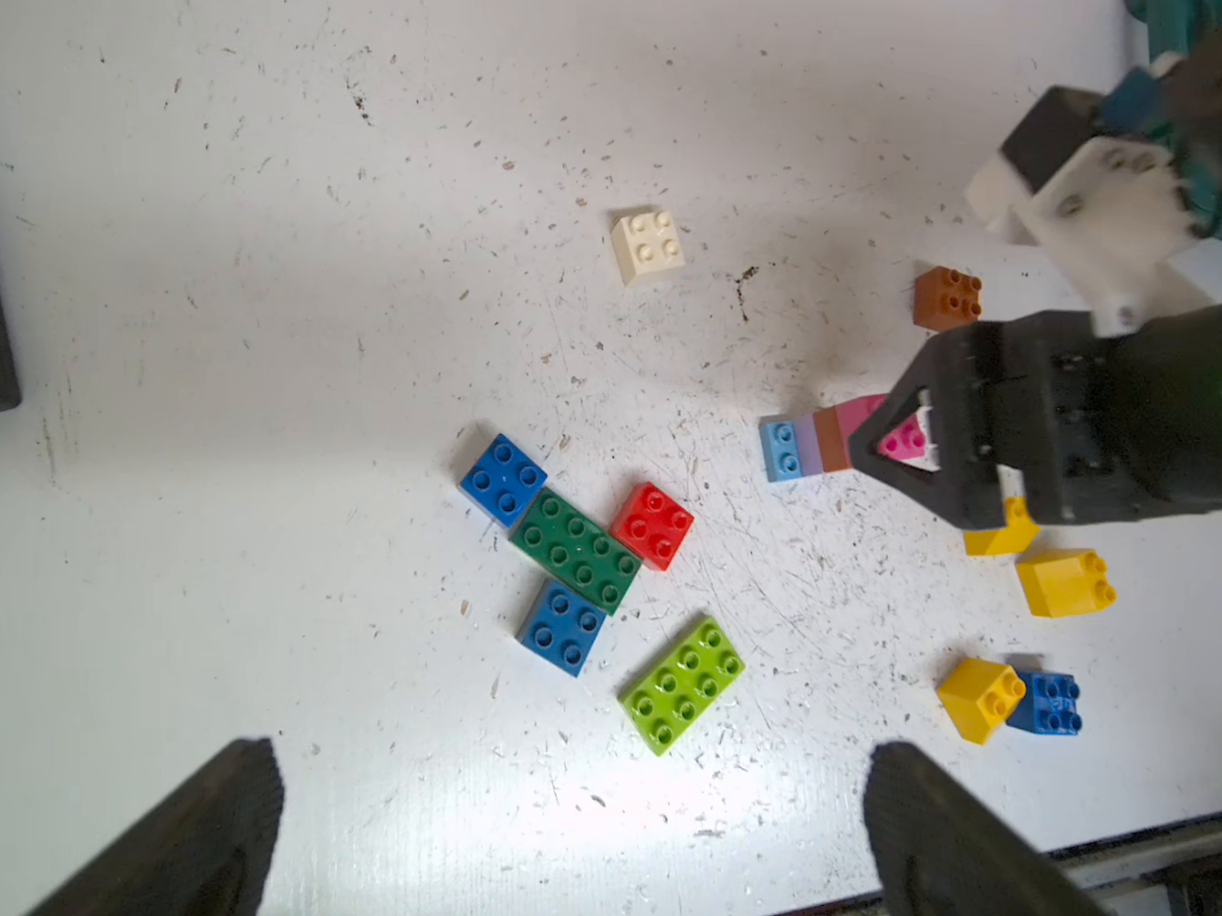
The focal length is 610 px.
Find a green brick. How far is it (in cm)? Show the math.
Pixel: (688, 681)
Opposite edges: (638, 728), (729, 641)
Apparent span = sqrt((729 - 638)**2 + (728 - 641)**2) = 126 px
Physical span ~ 6.2 cm
Depth = focal length * physical span / apparent span = 610 * 6.2 / 126 = 30.0 cm
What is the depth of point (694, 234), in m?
0.366
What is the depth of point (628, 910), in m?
0.294
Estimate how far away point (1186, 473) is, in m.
0.187
